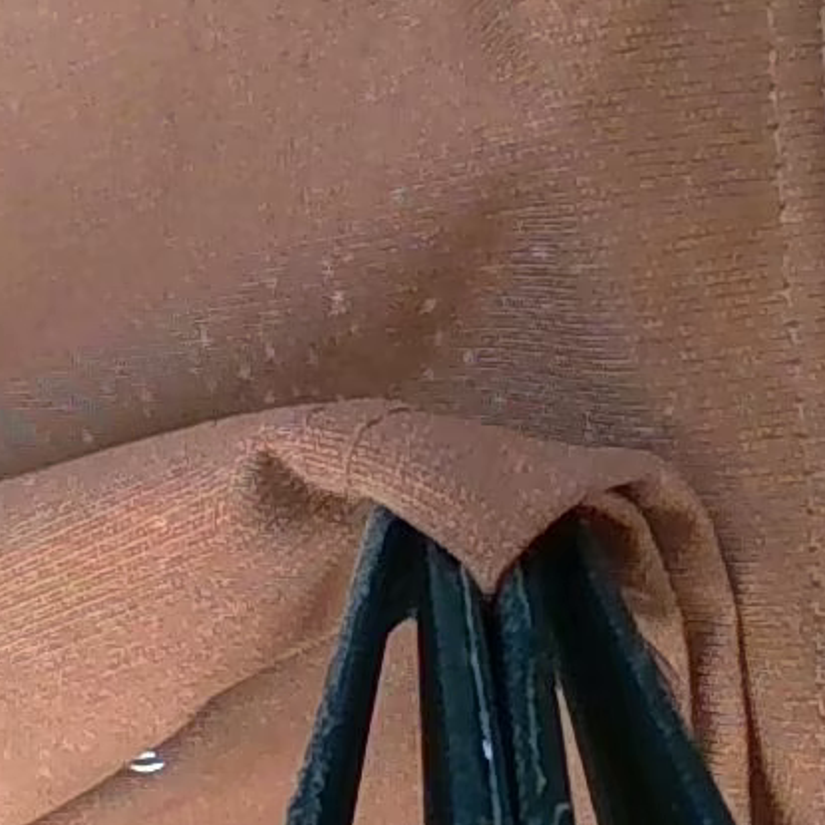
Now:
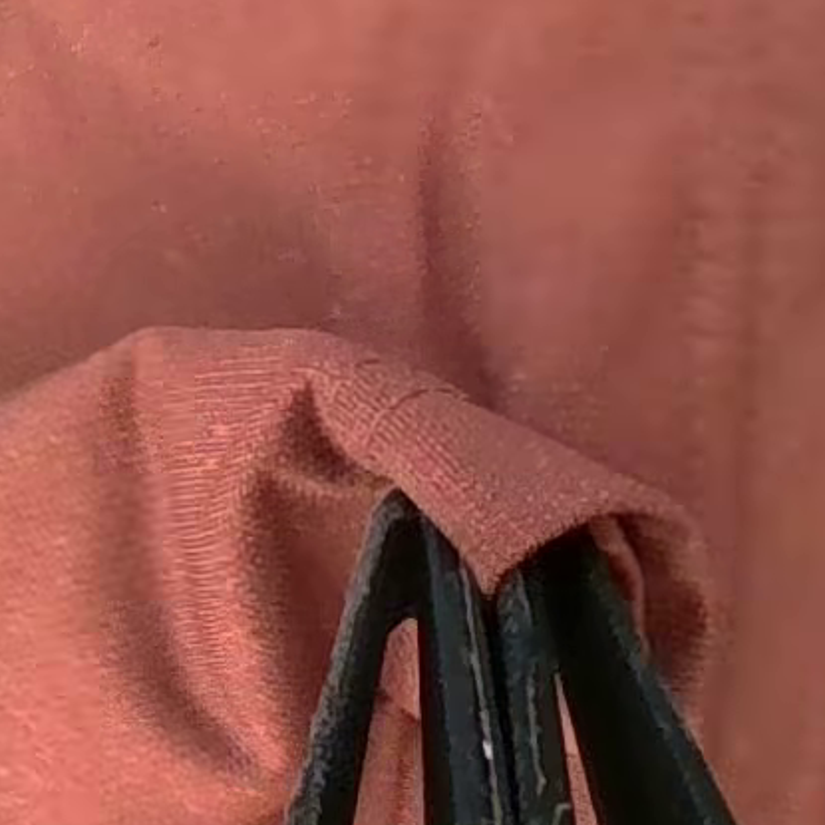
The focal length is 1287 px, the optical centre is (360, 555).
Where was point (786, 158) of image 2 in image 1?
out of view
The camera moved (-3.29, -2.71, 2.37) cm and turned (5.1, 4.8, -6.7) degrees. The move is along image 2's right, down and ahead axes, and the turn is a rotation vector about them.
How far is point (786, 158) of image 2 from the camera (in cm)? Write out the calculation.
In image 1: out of view, so can't triangulate
Depth ≈ 13.3 cm
